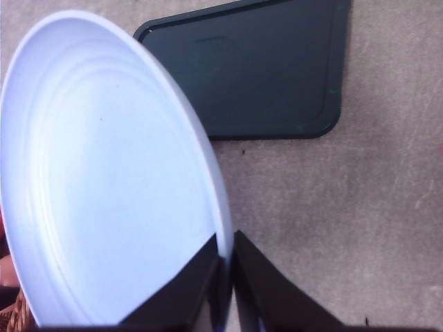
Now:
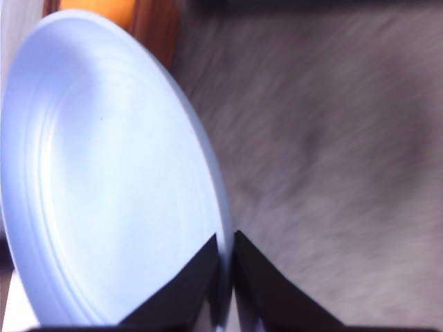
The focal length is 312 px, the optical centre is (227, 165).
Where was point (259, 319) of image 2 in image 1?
on the gripper
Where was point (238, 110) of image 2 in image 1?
hidden
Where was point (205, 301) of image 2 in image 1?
on the gripper
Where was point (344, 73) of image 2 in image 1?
hidden
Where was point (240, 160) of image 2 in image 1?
hidden
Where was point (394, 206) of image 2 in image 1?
hidden
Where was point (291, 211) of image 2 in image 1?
hidden
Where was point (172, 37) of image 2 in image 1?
hidden
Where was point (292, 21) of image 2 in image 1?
hidden
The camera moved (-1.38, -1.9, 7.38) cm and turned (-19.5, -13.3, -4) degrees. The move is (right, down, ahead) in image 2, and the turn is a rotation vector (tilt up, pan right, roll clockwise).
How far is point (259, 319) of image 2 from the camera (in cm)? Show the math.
In image 1: it moves with the camera, so can't triangulate
Depth by eye ≈ 6.9 cm
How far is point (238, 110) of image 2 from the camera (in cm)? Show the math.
In image 1: hidden, so can't triangulate
Depth by eye ≈ 25.5 cm
